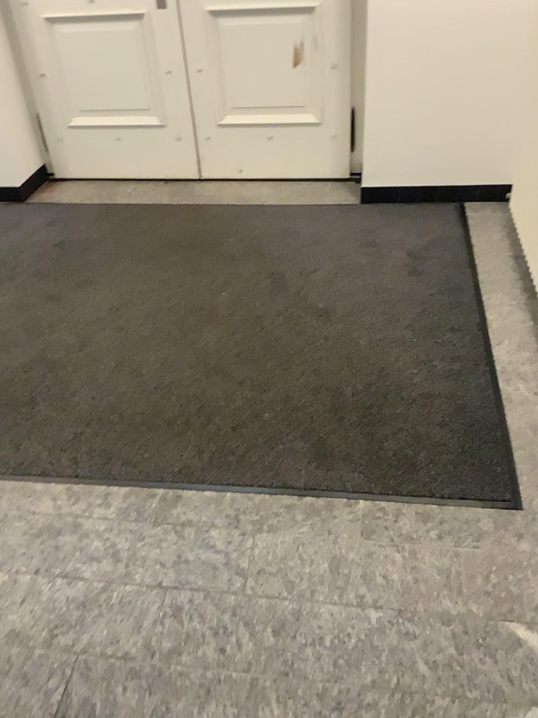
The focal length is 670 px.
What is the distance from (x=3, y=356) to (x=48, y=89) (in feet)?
5.87

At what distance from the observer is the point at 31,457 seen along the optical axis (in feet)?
7.27

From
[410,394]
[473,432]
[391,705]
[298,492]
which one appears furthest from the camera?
[410,394]

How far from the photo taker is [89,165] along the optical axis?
3.92m

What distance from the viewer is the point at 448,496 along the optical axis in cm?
198

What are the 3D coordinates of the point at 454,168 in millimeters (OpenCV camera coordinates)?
(938, -961, 3377)

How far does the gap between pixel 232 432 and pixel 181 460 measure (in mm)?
199

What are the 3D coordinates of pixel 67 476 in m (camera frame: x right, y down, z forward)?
(-0.64, 0.37, 2.14)

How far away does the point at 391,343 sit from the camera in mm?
2579

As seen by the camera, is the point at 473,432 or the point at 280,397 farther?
the point at 280,397

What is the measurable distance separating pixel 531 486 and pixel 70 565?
1.33 metres

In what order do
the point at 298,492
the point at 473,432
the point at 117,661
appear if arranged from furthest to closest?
the point at 473,432 → the point at 298,492 → the point at 117,661

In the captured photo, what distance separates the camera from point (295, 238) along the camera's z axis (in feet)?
10.8

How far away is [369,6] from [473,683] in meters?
2.70

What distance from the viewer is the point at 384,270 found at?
300cm

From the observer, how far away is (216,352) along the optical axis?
260 cm

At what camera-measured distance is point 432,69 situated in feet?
10.1

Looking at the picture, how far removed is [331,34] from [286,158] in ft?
2.25

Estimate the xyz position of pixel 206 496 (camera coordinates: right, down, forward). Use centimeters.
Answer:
(-19, 41, 204)

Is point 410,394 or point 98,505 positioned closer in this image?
point 98,505

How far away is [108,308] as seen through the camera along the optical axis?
9.48 feet

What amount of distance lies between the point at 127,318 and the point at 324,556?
55.8 inches

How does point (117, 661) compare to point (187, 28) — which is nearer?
point (117, 661)
